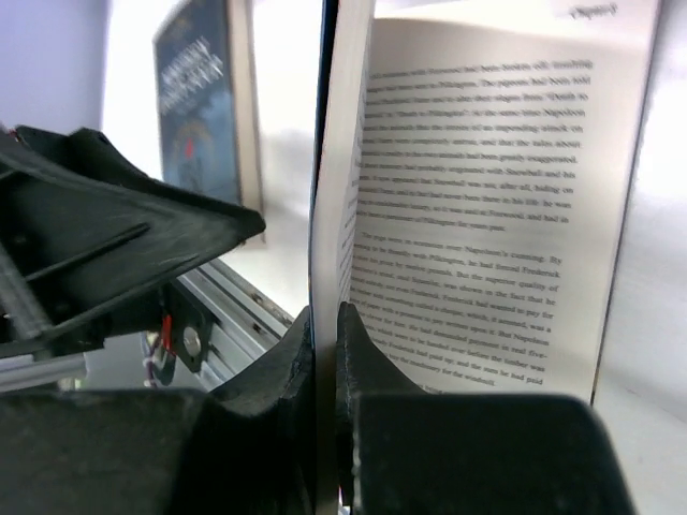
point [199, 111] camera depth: 336 millimeters
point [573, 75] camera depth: 167 millimeters
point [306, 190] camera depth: 279 millimeters
